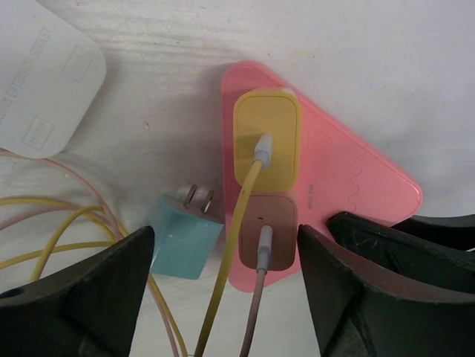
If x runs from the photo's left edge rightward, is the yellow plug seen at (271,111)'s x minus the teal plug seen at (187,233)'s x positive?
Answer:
yes
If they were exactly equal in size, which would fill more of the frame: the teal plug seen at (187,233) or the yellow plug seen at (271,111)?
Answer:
the yellow plug
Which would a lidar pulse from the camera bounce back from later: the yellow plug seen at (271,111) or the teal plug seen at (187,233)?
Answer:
the teal plug
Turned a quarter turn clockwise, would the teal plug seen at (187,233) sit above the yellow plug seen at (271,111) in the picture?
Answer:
yes
